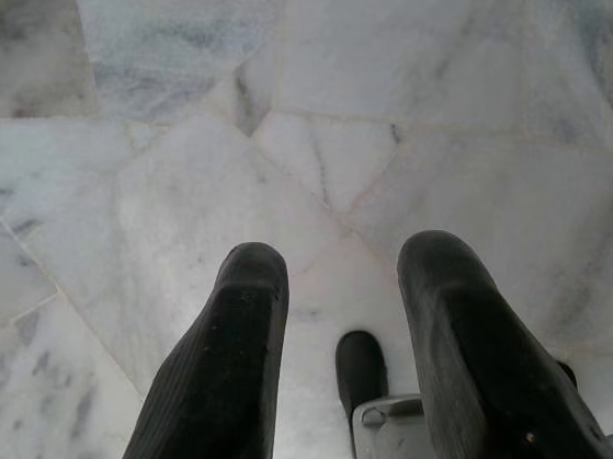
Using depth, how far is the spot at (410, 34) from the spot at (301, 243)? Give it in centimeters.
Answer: 37.4 cm.
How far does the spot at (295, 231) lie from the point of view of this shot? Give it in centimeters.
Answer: 67.7 cm.
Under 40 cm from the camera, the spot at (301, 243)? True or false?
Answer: False.
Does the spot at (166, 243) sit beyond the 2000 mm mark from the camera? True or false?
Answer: False.
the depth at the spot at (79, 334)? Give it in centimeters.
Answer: 68.4 cm.
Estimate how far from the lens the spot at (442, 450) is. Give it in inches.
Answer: 2.8 in.
